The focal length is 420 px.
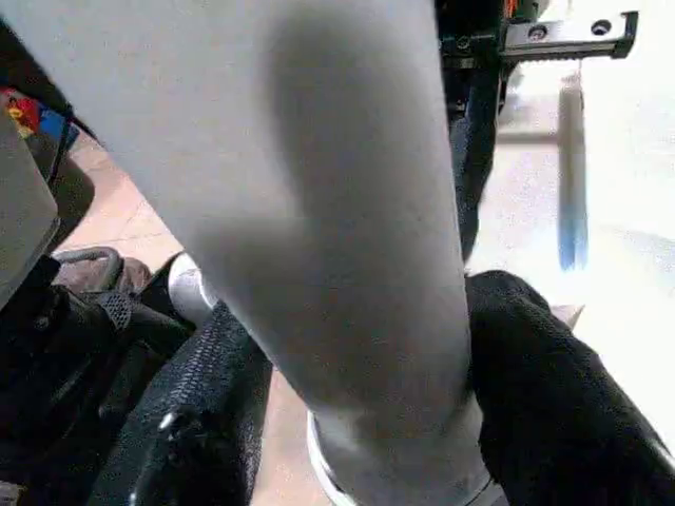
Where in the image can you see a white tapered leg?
(317, 211)

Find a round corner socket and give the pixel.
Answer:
(406,480)

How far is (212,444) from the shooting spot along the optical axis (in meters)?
0.067

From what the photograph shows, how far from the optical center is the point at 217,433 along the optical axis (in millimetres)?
68

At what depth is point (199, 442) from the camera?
6.6 cm

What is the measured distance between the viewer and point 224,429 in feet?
0.226
